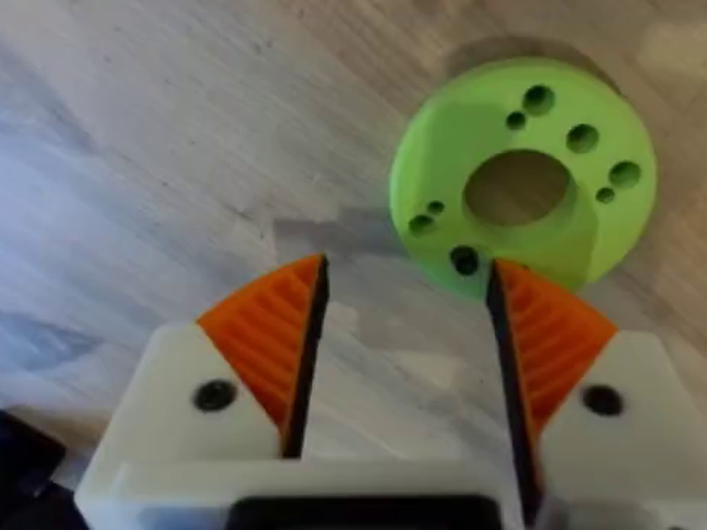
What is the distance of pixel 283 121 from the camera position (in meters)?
0.199

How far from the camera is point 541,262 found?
198 mm

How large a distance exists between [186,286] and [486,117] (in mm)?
149

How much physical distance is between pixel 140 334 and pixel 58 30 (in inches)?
5.37

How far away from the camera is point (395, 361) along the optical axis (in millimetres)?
251

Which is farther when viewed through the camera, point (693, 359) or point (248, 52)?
point (693, 359)

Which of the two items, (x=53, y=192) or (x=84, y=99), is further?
(x=53, y=192)

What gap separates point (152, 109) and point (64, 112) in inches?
1.40

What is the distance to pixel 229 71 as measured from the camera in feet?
0.633

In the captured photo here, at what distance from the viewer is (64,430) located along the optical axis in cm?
31.7

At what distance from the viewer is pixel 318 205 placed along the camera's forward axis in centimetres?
21.4

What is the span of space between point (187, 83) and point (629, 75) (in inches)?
5.99

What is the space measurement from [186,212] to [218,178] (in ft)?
0.073

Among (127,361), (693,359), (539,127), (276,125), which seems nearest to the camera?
(539,127)

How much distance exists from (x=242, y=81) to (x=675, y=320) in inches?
7.67

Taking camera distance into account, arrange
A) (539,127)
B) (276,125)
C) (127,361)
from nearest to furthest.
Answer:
(539,127) → (276,125) → (127,361)

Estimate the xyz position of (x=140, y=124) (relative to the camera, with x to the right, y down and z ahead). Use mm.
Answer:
(-80, -53, 210)

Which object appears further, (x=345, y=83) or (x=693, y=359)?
(x=693, y=359)

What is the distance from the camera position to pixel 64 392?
29.9 centimetres

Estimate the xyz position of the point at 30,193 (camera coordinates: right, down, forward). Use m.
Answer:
(-0.133, -0.030, 0.235)

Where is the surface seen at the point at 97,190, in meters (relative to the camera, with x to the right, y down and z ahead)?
(-0.103, -0.030, 0.228)

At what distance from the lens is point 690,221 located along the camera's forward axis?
191 millimetres

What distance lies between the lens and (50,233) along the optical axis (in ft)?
0.802
